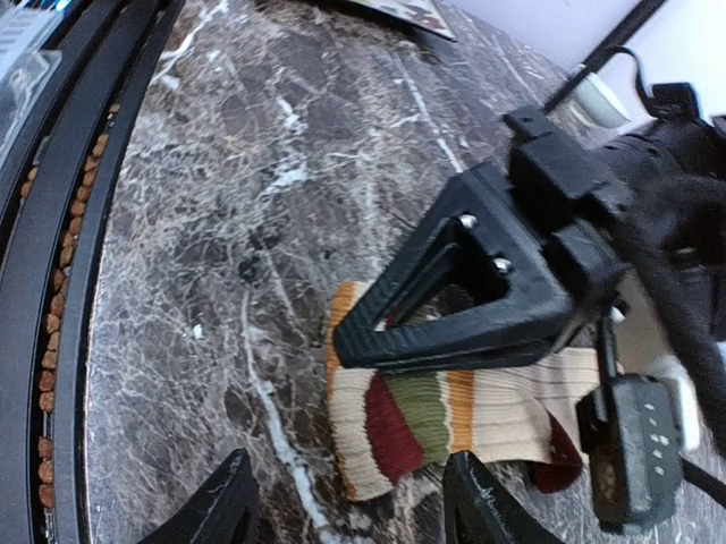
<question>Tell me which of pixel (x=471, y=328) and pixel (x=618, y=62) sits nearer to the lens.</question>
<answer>Pixel (x=471, y=328).</answer>
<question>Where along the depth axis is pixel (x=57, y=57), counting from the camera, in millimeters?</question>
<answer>Roughly 154 mm.</answer>
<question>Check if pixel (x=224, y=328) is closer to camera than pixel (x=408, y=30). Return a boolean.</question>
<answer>True</answer>
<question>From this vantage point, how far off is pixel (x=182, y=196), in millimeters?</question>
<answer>Roughly 157 mm.</answer>
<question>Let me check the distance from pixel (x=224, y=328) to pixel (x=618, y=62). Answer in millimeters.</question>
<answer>Roughly 875 mm.</answer>
